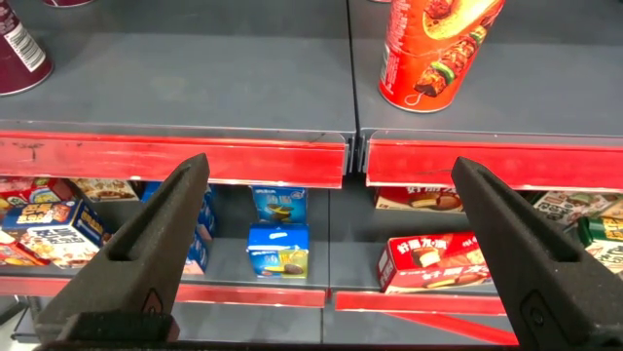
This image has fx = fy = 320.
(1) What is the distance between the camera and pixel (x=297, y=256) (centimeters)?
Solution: It's 51cm away.
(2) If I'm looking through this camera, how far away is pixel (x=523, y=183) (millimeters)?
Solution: About 268mm from the camera.
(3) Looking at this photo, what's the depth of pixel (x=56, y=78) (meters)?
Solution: Maybe 0.31m.
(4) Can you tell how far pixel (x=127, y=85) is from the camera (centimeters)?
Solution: It's about 31cm away.
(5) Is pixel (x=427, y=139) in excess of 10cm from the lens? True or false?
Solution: true
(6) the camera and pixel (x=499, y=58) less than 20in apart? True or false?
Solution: true
